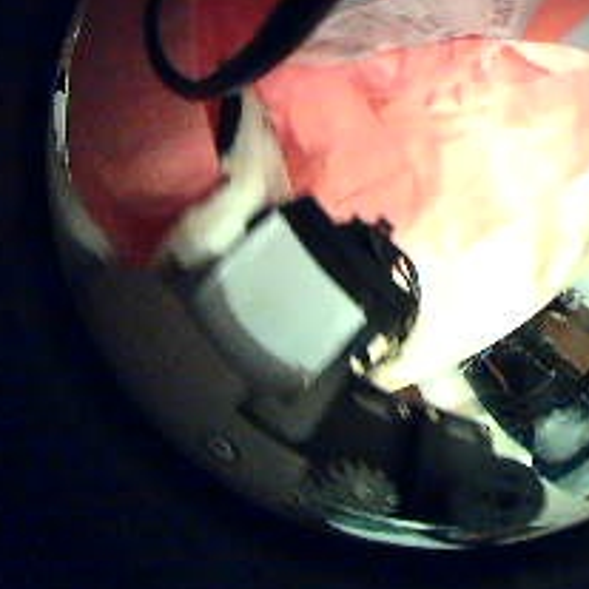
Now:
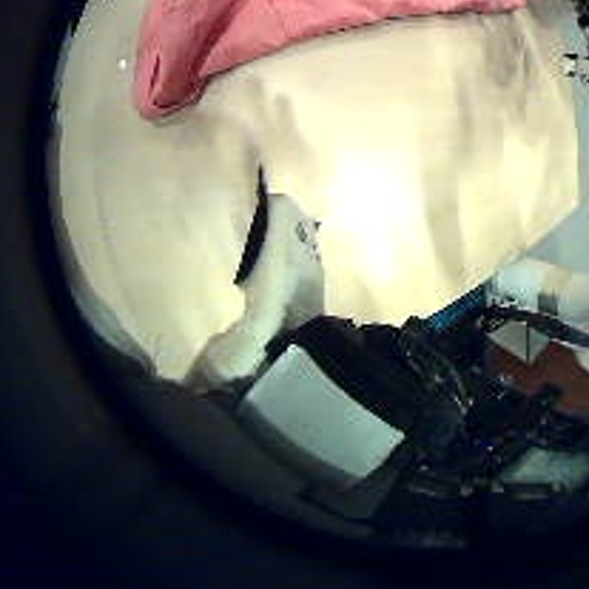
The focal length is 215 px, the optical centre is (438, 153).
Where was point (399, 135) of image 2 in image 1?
[554, 217]
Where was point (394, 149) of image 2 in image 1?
[548, 229]
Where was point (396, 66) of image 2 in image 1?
[563, 160]
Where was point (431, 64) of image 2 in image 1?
[584, 145]
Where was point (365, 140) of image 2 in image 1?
[533, 231]
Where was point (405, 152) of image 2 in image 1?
[554, 228]
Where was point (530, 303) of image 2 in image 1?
out of view
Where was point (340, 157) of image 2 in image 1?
[515, 250]
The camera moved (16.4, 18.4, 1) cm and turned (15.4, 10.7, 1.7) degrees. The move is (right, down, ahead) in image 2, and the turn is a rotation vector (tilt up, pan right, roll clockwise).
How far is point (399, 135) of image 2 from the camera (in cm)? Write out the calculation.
In image 1: (554, 217)
Lens distortion: too large to triangulate
Depth by eye ~ 26.0 cm
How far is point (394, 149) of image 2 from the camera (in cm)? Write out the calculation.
In image 1: (548, 229)
Lens distortion: too large to triangulate
Depth by eye ~ 25.5 cm
